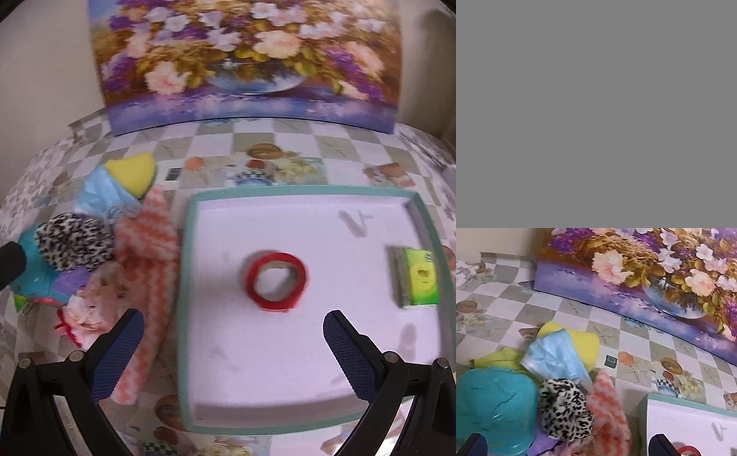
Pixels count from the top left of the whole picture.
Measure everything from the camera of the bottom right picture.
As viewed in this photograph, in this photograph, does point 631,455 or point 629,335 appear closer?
point 631,455

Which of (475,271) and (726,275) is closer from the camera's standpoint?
(726,275)

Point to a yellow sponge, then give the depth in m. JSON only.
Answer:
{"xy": [584, 343], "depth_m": 0.314}

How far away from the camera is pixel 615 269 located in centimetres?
41.3

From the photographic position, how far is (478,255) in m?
0.489

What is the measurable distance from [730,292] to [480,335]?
1.777 feet

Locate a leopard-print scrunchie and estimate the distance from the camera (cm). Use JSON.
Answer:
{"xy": [565, 414], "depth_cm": 15.3}

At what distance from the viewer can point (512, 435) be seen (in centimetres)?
14.0

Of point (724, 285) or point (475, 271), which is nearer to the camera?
point (724, 285)

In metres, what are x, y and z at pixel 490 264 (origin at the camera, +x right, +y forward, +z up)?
(-0.265, 0.456, 0.216)

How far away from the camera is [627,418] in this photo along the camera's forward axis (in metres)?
0.278

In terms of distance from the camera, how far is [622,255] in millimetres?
401

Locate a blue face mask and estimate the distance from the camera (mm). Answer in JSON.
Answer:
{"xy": [555, 357], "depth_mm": 263}

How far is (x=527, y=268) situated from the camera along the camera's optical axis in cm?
46.4

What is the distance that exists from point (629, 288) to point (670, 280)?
0.094m

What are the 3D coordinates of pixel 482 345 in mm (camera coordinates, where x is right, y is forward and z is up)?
(-184, 296, 0)

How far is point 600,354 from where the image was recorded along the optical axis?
352 mm

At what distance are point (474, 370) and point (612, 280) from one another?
0.334m

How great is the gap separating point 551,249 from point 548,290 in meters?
0.094

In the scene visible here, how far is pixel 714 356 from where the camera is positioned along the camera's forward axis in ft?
1.571
